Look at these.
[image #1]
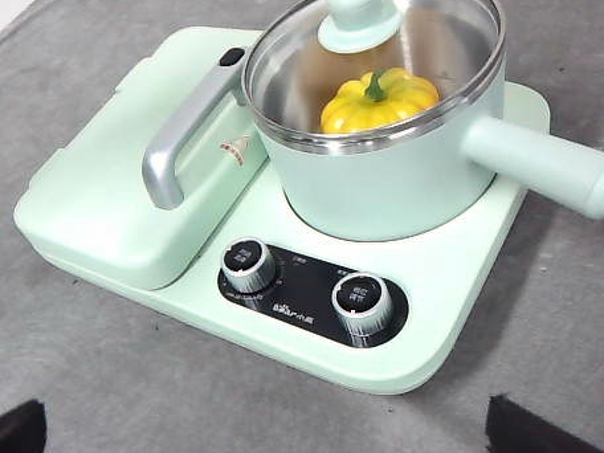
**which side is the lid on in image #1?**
right

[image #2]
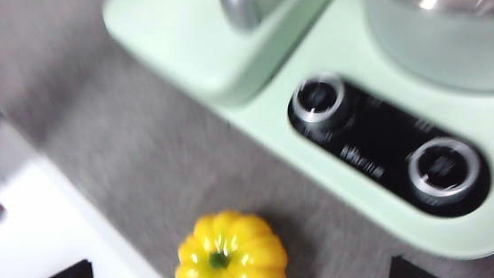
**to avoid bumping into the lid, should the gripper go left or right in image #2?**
right

